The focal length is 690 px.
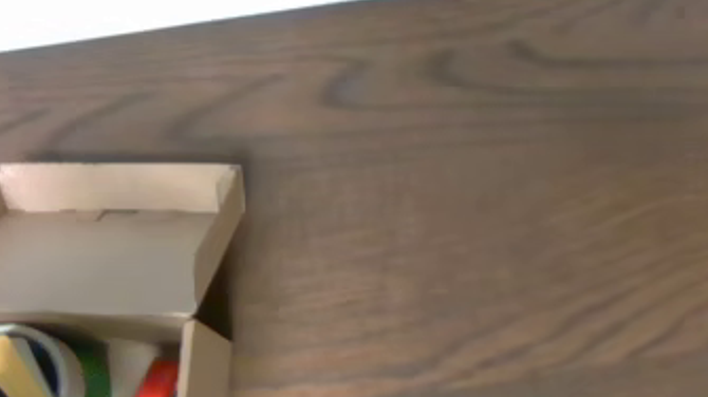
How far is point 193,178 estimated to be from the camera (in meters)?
0.548

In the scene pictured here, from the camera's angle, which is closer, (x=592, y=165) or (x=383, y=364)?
(x=383, y=364)

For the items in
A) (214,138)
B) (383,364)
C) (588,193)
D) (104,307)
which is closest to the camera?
(104,307)

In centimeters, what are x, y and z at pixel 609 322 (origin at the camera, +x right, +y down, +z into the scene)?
(19.9, 9.5, 51.1)

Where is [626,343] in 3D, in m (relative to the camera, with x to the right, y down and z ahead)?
(0.210, 0.111, 0.504)

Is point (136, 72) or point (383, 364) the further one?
point (136, 72)

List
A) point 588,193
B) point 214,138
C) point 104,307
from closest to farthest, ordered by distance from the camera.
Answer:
1. point 104,307
2. point 588,193
3. point 214,138

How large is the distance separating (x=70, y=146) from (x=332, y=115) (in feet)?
0.740

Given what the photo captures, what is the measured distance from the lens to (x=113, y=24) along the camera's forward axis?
637 mm

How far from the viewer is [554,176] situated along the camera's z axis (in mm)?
560

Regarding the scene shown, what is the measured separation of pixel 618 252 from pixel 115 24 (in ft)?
1.557

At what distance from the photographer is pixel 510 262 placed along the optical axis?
0.536 m

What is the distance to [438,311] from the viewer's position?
527 millimetres

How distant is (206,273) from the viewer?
1.544ft

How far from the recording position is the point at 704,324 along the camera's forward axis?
503 millimetres

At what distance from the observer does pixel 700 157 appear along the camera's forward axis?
1.817 feet

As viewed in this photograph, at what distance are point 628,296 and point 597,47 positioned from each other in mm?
225

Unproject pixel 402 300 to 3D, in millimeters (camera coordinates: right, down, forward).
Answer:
(39, 81, 533)

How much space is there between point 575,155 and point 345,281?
8.60 inches

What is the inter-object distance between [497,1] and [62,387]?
1.552ft

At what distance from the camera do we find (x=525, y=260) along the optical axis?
0.536 m

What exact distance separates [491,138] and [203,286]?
0.880 feet

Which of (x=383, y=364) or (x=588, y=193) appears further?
(x=588, y=193)
